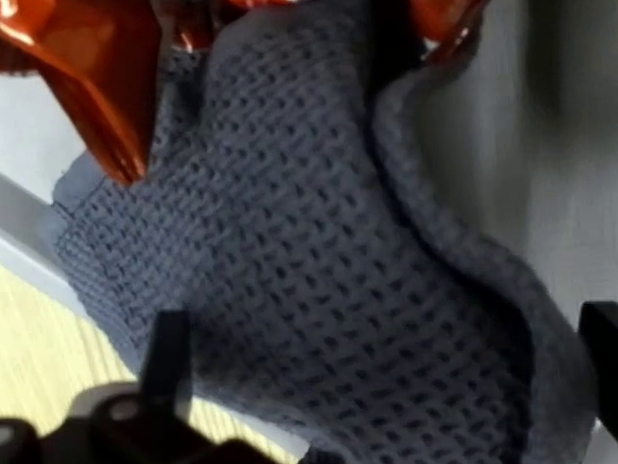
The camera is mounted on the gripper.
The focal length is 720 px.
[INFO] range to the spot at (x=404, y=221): 12.7 cm
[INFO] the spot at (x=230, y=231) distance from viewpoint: 14.1 cm
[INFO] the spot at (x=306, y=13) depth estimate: 14.8 cm
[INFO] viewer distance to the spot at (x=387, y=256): 12.5 cm
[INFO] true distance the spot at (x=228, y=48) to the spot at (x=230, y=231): 4.1 cm
